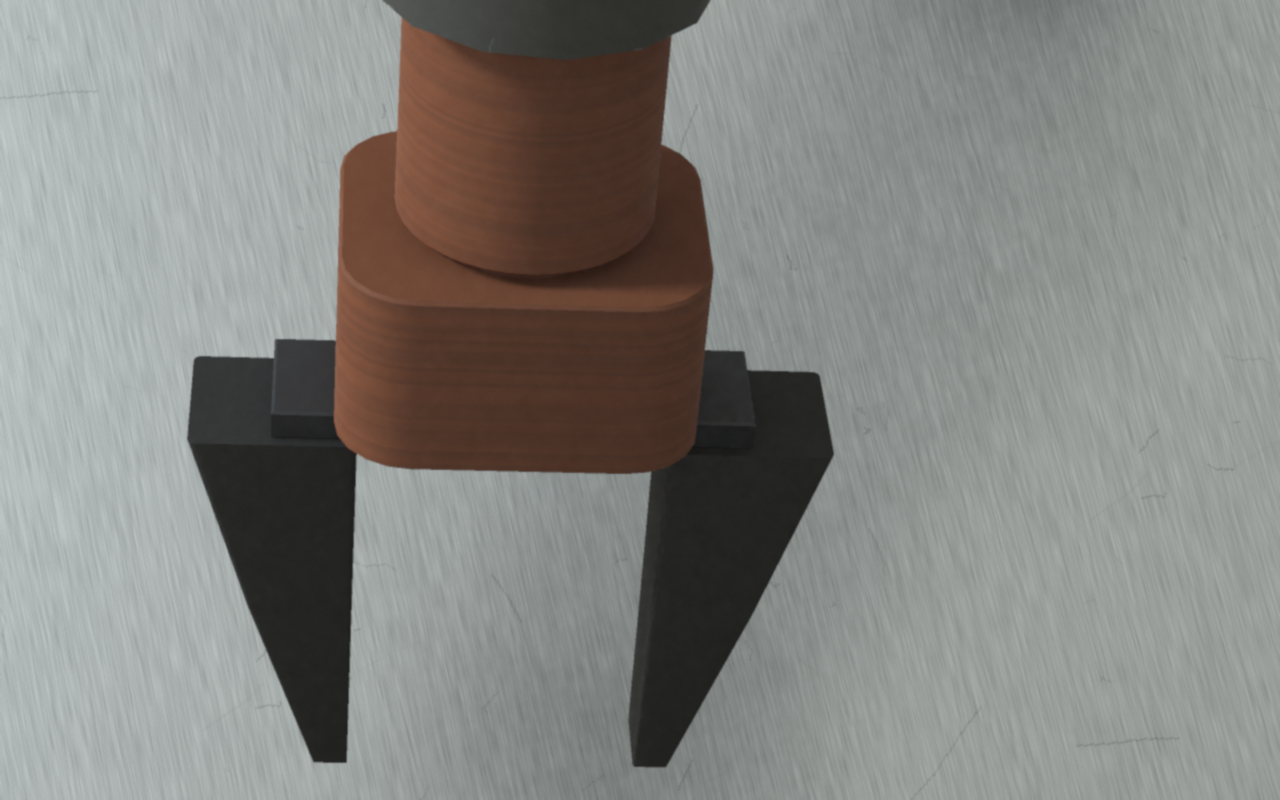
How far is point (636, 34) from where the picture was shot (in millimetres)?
515

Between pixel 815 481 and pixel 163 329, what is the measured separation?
422 mm

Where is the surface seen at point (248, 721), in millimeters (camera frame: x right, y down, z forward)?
(-115, 94, 943)

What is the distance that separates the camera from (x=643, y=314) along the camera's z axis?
21.48 inches

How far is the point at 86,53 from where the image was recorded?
99.0cm

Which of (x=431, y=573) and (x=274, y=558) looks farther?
(x=431, y=573)

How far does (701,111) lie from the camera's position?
984 millimetres

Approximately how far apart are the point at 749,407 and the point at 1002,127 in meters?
0.416

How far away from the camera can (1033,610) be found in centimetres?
94.9

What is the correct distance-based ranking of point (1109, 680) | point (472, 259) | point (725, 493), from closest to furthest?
point (472, 259) < point (725, 493) < point (1109, 680)

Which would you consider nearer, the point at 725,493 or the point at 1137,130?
the point at 725,493

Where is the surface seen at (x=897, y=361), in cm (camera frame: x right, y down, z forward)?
(7.7, -1.2, 96.6)

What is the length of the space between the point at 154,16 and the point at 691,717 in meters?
0.438

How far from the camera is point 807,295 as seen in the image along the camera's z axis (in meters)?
0.971

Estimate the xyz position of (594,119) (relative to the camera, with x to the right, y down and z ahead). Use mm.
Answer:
(-7, -46, 530)

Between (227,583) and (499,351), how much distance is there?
420 mm

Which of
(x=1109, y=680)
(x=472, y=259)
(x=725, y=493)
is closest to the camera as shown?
(x=472, y=259)

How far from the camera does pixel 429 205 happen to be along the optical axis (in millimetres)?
545

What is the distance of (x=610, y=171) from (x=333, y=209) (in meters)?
0.449

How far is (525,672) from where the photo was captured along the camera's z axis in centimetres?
94.5

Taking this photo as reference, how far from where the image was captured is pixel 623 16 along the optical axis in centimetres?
51.2

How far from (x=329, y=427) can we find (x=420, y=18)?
0.300ft
